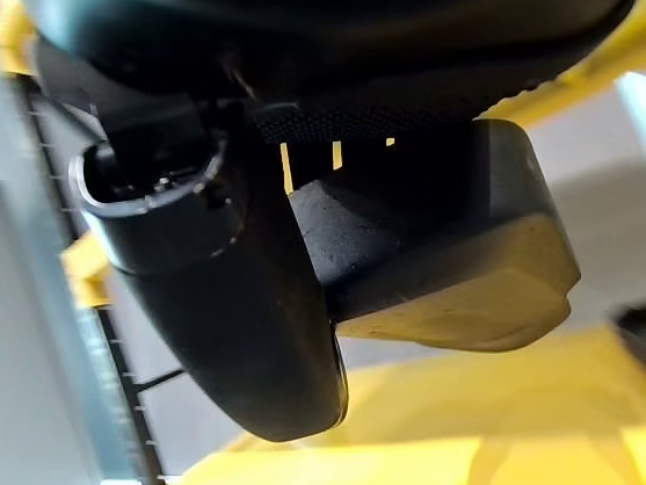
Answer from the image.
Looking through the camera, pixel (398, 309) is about 8.3 centimetres away.
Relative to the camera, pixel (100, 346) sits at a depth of 57.1 centimetres.
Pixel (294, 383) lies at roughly 8.1 centimetres from the camera.
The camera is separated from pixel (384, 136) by 6.3 centimetres.
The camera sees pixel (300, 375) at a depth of 8.0 centimetres.
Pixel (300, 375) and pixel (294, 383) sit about 0.3 centimetres from each other.
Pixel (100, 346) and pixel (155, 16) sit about 66.1 centimetres from each other.
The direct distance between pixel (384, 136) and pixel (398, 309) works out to 4.1 centimetres.
